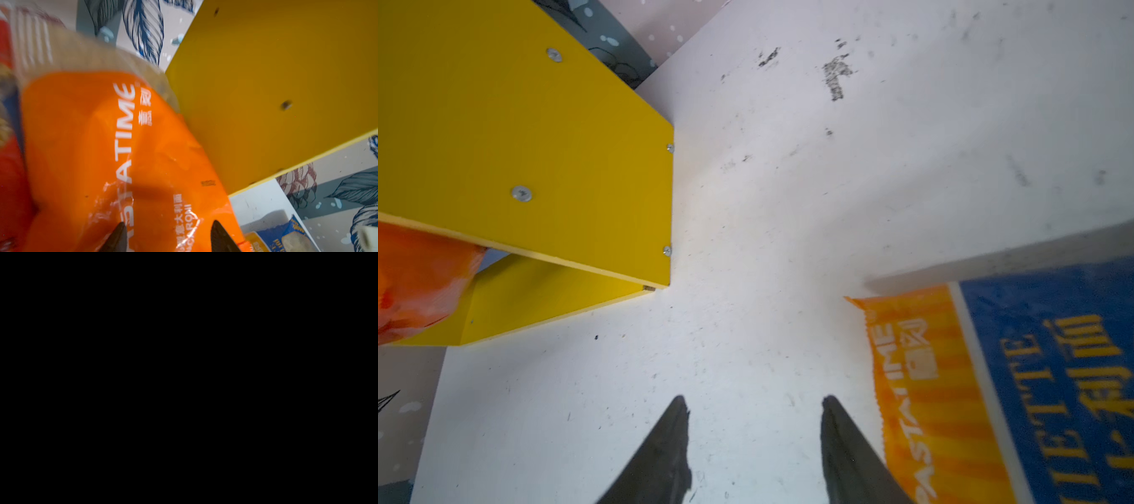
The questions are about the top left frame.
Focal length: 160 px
The horizontal and vertical correction to target the orange macaroni bag at pixel [113, 144] is 34 millimeters to the left and 36 millimeters up.
In the gripper's forward direction, the gap from the tips to the orange macaroni bag at pixel [113, 144] measures 30 millimeters.
